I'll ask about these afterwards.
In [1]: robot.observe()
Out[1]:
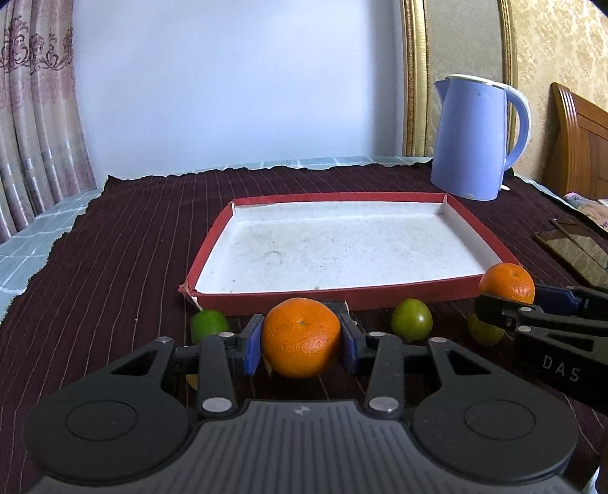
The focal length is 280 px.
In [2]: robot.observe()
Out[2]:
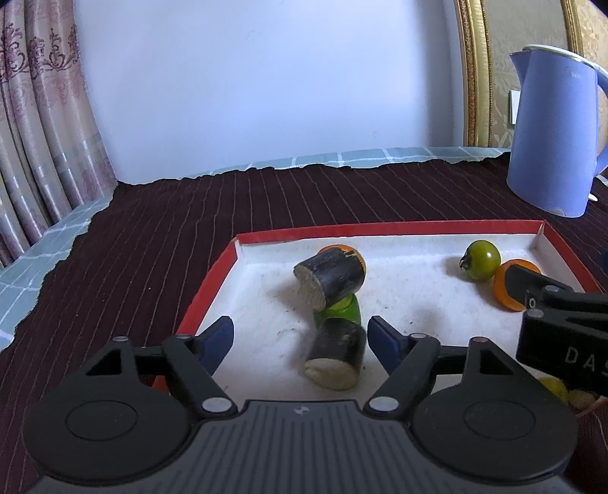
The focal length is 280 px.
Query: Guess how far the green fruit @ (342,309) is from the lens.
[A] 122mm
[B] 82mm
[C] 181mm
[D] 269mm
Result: C
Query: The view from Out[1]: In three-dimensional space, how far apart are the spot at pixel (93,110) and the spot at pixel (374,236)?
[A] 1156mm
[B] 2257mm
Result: A
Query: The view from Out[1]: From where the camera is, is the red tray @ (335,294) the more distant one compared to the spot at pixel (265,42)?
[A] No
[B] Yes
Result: A
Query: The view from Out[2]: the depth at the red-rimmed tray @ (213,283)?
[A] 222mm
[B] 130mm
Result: A
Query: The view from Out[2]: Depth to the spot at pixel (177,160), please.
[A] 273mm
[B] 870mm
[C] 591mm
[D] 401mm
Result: B
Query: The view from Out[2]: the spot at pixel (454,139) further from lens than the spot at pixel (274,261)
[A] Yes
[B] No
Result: A
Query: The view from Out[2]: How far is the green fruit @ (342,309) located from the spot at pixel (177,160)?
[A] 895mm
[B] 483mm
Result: A
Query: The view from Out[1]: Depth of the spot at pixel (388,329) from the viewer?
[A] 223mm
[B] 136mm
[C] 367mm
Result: A
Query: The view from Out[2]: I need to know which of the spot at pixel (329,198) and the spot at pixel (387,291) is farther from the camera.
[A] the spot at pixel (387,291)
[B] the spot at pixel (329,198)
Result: B
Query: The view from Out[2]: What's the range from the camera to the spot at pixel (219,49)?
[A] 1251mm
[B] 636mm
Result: B
